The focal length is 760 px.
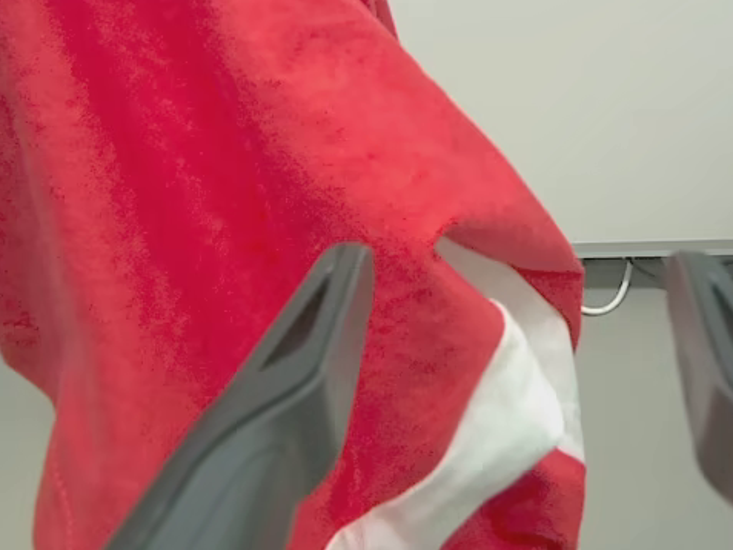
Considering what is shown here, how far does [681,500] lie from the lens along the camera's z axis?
0.620m

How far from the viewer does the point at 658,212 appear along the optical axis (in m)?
0.779

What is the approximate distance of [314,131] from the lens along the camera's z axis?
136 mm

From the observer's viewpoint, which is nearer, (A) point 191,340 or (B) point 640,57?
(A) point 191,340

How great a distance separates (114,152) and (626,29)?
0.640 meters

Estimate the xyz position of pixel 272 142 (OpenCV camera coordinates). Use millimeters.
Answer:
(-16, -24, 139)

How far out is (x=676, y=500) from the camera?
24.46 inches

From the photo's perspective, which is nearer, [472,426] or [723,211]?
[472,426]

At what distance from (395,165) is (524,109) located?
0.668 m

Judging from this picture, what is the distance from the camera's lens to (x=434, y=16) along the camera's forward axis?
74.1 cm

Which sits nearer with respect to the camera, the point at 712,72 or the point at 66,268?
the point at 66,268

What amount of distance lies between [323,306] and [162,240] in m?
0.061

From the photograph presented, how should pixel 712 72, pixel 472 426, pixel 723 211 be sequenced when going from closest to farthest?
1. pixel 472 426
2. pixel 712 72
3. pixel 723 211

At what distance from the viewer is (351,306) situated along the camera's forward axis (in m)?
0.097

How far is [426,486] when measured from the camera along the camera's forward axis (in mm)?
139

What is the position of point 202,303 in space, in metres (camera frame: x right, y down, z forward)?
(-0.029, 0.005, 0.147)

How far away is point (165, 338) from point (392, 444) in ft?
0.149

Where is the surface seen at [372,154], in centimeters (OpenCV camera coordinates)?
(0.1, -2.1, 13.4)

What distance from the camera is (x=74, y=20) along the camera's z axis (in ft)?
0.483

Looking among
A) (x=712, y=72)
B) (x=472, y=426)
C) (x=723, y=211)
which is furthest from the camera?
(x=723, y=211)

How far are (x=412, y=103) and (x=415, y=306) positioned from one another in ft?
0.125

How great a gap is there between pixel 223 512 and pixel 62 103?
99 mm

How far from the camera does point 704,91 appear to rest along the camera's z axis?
2.237ft
